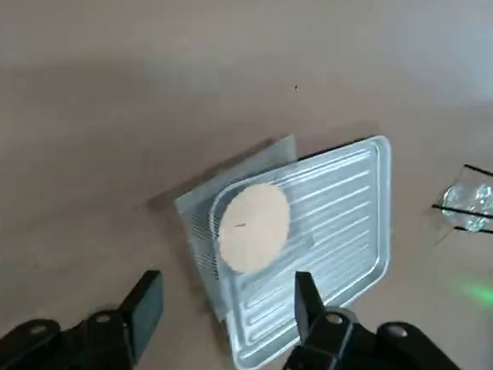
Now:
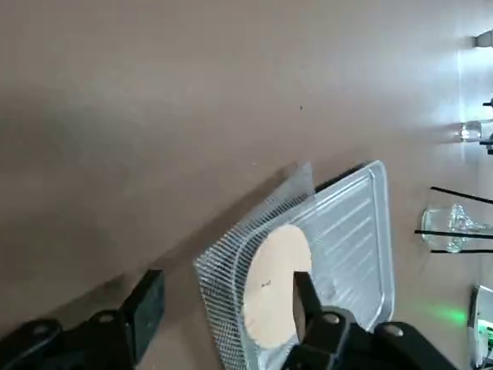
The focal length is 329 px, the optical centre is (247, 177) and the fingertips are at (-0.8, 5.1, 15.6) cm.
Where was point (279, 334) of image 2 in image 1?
[251, 264]
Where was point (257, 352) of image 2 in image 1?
[232, 273]
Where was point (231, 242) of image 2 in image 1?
[210, 191]
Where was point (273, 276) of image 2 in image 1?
[247, 221]
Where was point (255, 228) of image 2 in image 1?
[232, 183]
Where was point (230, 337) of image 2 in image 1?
[207, 258]
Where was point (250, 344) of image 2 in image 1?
[224, 265]
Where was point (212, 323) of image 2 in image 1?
[190, 245]
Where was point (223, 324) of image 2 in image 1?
[202, 248]
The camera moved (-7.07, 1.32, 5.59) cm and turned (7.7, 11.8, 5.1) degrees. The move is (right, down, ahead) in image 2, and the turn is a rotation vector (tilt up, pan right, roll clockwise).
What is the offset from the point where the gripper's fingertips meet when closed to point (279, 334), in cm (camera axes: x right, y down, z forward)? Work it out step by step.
In image 1: (251, 264)
Lens distortion: small
With the camera's turn undone = (251, 264) rotated by (-7.7, -11.8, -5.1) degrees = (191, 318)
Parallax in x = 191 − 279 = -88 px
Pixels from centre = 191 − 247 = -56 px
Depth = (focal length × move right − pixels from centre × move ahead) / parallax = (329 × (-7.07) − (-56) × 5.59) / (-88) = (-2326.03 − (-313.04)) / (-88) = -2012.99 / (-88) = 22.9 cm
Right of the camera = (x − centre x) × depth / focal length = (279 − 247) × 22.9 / 329 = 2.2 cm
Down from the camera = (y − centre y) × depth / focal length = (334 − 177) × 22.9 / 329 = 10.9 cm
From the fingertips = (right, down, depth) − fingertips = (2.2, 10.9, 22.9) − (-0.8, 5.1, 15.6) = (3.0, 5.8, 7.3) cm
Would closing now pinch that exact spot? no
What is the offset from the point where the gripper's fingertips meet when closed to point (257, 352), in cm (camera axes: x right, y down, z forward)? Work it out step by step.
In image 1: (232, 273)
Lens distortion: small
With the camera's turn undone = (232, 273) rotated by (-7.7, -11.8, -5.1) degrees = (171, 331)
Parallax in x = 171 − 257 = -86 px
Pixels from centre = 171 − 247 = -76 px
Depth = (focal length × move right − pixels from centre × move ahead) / parallax = (329 × (-7.07) − (-76) × 5.59) / (-86) = (-2326.03 − (-424.84)) / (-86) = -1901.19 / (-86) = 22.1 cm
Right of the camera = (x − centre x) × depth / focal length = (257 − 247) × 22.1 / 329 = 0.7 cm
Down from the camera = (y − centre y) × depth / focal length = (352 − 177) × 22.1 / 329 = 11.8 cm
From the fingertips = (right, down, depth) − fingertips = (0.7, 11.8, 22.1) − (-0.8, 5.1, 15.6) = (1.5, 6.7, 6.5) cm
Would closing now pinch that exact spot? no
